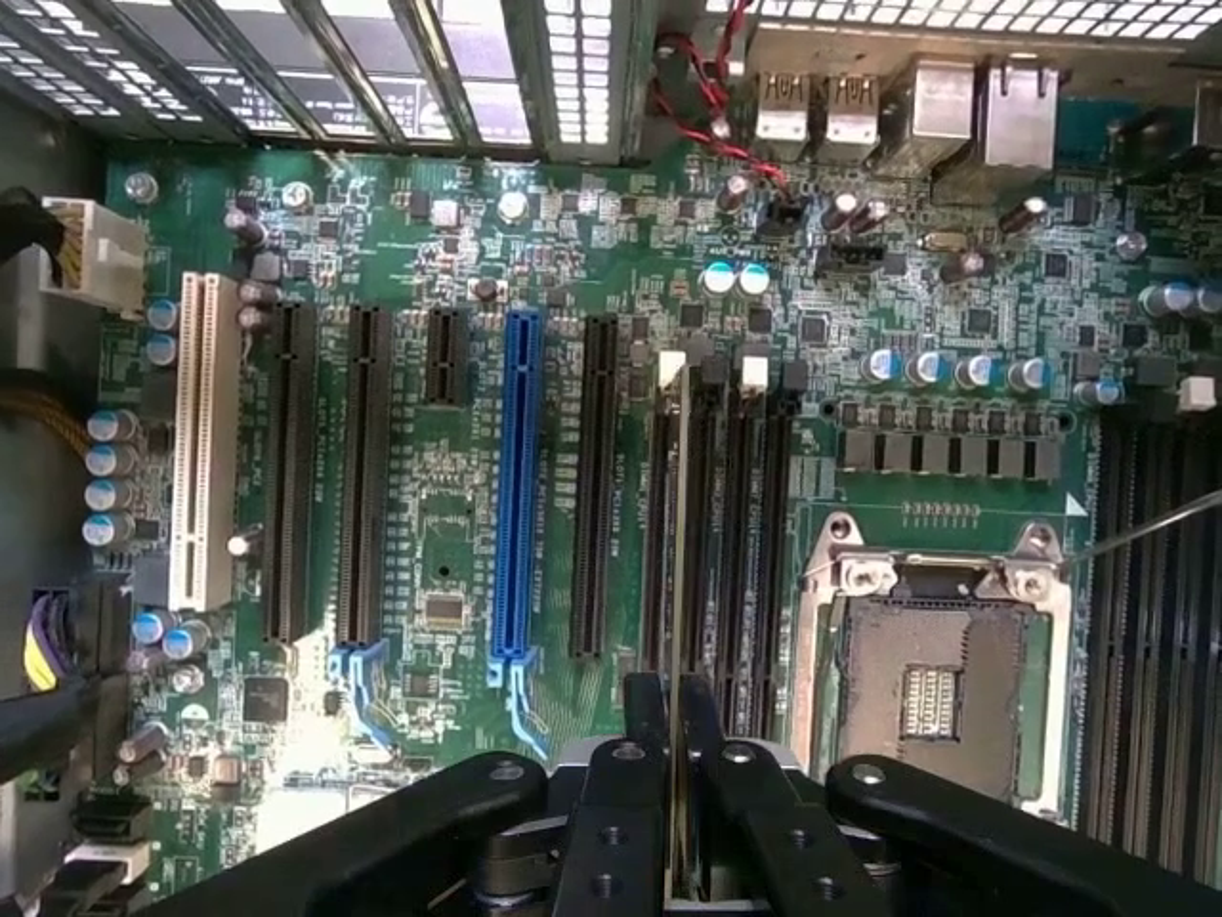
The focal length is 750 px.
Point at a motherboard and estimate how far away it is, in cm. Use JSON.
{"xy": [472, 383], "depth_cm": 20.5}
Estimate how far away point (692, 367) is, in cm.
19.7
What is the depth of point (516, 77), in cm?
15.8
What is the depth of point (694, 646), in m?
0.204
